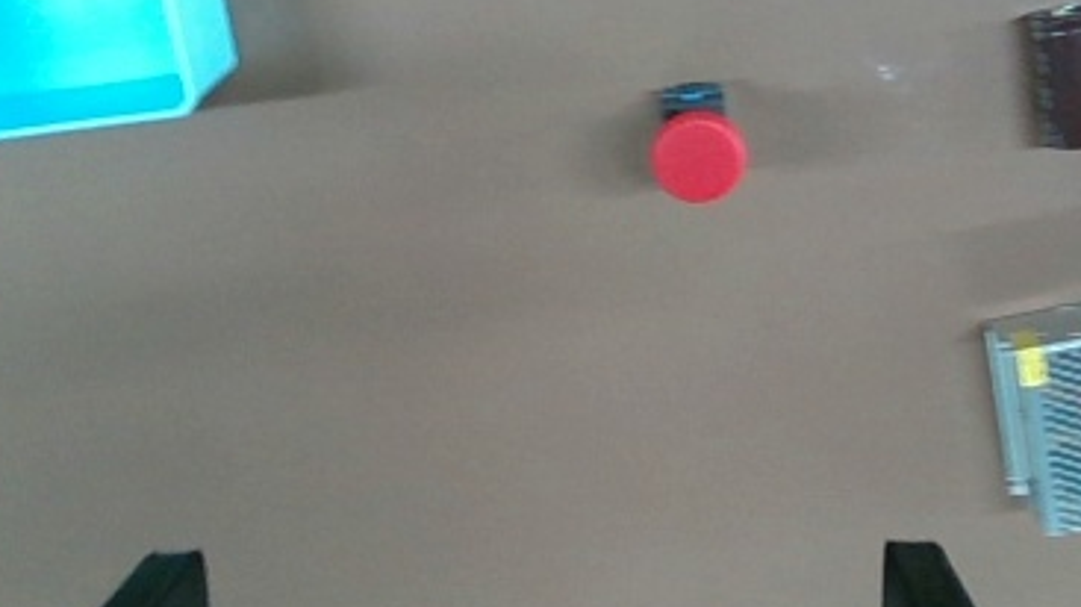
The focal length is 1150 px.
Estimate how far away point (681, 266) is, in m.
0.563
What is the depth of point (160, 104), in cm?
49.7
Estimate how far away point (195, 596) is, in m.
0.146
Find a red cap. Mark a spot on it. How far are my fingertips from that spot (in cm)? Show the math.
Where the fingertips would meet: pixel (553, 574), depth: about 16.4 cm
Red cap: pixel (696, 145), depth: about 47.2 cm
Ahead = object depth - fingertip depth = 47.2 - 16.4 = 30.8 cm
Right of the fingertips: about 4.0 cm
Down from the fingertips: about -6.1 cm
Total distance = sqrt(ahead^2 + right^2 + down^2) = sqrt(30.8^2 + 4.0^2 + (-6.1)^2) = 31.7 cm
